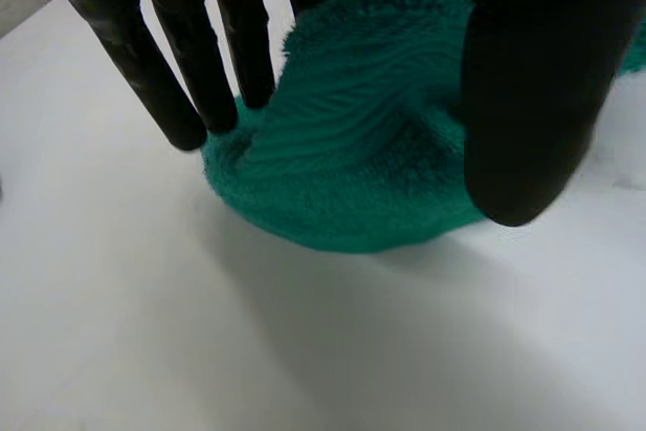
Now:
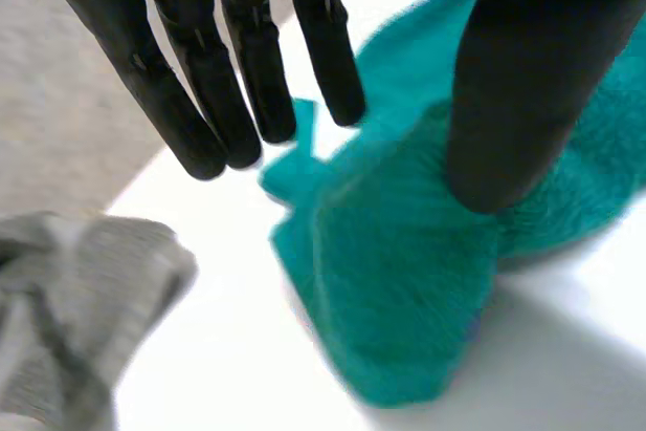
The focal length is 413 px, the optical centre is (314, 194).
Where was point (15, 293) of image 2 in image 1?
out of view
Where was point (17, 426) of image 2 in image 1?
out of view
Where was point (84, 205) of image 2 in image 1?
out of view
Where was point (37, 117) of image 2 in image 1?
out of view
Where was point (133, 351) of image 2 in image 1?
out of view
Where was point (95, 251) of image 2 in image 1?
out of view
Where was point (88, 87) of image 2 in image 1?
out of view
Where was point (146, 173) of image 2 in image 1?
out of view
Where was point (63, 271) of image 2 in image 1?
out of view
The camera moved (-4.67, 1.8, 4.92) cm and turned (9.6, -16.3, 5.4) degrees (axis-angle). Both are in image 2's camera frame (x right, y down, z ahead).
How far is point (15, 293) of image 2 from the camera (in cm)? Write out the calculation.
Same point in image 1: out of view, so can't triangulate
Estimated depth ≈ 26.8 cm
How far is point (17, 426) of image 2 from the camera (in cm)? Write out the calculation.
Same point in image 1: out of view, so can't triangulate
Estimated depth ≈ 19.6 cm
